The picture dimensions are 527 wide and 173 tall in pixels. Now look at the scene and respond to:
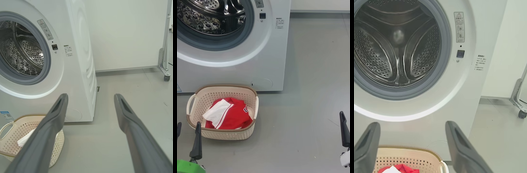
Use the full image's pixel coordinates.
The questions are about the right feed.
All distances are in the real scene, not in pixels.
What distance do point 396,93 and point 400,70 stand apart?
0.079 meters

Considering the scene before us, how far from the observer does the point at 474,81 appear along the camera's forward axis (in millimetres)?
577

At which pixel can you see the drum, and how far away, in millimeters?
[396,42], 572 millimeters

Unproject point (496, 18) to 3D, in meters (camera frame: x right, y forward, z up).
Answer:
(0.153, 0.514, 0.186)

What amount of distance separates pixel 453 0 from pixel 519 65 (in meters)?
0.985

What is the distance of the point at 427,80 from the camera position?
0.562m

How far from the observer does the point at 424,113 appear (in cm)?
60.2

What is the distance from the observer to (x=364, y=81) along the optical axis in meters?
0.520

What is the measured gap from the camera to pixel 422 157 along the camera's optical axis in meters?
0.573

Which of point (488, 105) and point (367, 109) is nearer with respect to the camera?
point (367, 109)

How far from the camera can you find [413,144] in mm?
663

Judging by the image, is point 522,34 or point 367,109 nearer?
point 367,109

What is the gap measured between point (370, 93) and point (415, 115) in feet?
0.595

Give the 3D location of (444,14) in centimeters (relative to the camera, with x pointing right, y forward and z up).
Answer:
(0.9, 49.9, 20.0)

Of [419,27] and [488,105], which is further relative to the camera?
[488,105]

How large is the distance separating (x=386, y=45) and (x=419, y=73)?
0.158 meters

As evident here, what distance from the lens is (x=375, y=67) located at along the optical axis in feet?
1.734

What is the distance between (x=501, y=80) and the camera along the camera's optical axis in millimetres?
1347
